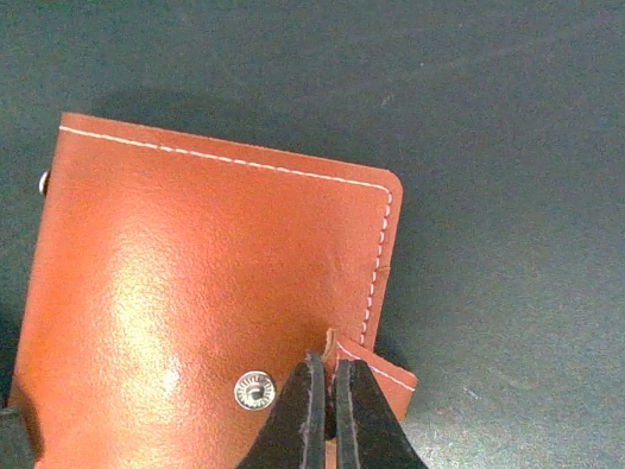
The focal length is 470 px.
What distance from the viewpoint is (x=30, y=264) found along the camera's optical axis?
0.11 m

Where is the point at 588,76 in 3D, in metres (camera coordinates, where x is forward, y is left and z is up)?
(0.111, -0.067, 0.038)

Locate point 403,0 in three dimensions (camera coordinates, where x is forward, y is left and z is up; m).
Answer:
(0.109, -0.022, 0.056)

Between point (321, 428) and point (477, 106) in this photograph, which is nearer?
point (321, 428)

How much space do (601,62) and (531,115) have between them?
21mm

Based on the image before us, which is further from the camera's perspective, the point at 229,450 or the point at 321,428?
the point at 229,450

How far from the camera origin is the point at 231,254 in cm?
9.9

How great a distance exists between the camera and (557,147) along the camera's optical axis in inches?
4.42

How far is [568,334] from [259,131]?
0.09 m

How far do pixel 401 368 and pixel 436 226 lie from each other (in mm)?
36

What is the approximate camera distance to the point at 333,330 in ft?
0.34

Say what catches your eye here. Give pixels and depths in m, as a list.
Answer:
- card holder [201, 260]: 0.098 m
- table [534, 118]: 0.112 m

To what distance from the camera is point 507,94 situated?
11.1 cm

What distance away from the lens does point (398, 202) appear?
106 millimetres

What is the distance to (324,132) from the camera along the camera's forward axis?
0.11 metres

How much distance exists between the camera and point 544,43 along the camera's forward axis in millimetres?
110

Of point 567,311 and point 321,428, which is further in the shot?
point 567,311

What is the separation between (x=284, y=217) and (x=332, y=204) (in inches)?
0.43
